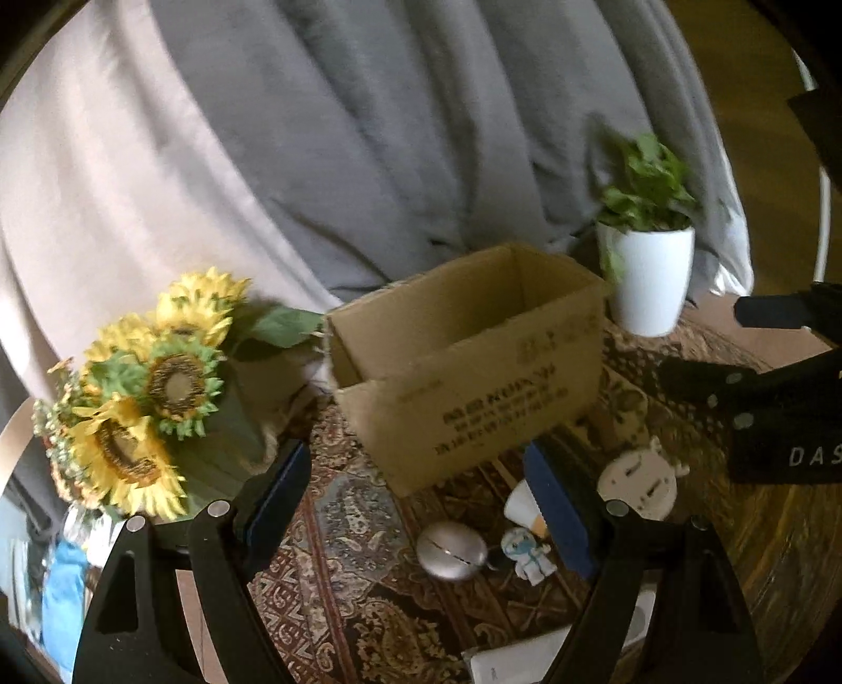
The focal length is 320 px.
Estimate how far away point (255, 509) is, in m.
0.07
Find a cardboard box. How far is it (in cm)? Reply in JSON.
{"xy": [454, 364], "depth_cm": 22.4}
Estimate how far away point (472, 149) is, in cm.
30.3
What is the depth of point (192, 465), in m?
0.21
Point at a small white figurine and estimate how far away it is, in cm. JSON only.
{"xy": [519, 544], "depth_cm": 20.6}
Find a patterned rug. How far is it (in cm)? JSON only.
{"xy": [349, 606], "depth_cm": 21.4}
